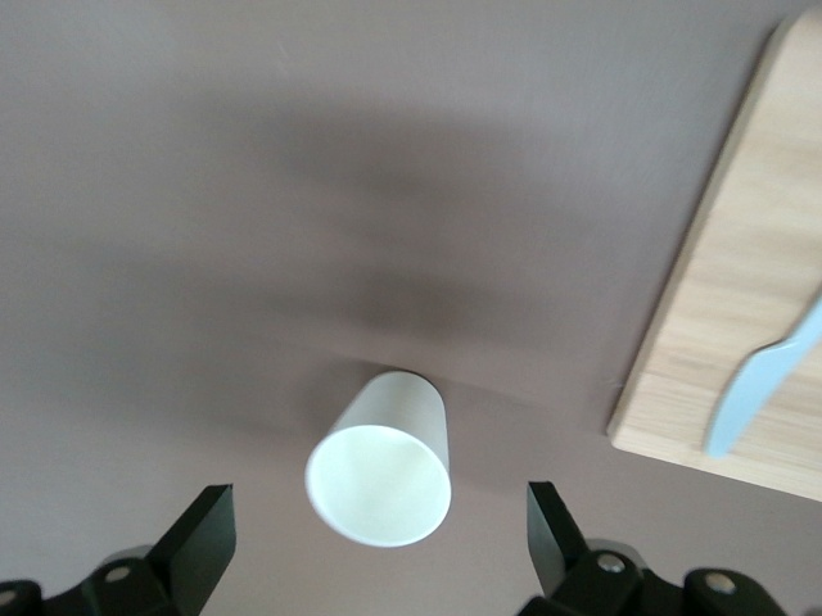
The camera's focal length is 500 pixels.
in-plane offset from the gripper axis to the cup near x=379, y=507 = 0.8 centimeters left, then 6.5 centimeters down
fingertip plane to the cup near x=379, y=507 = 10.9 centimeters
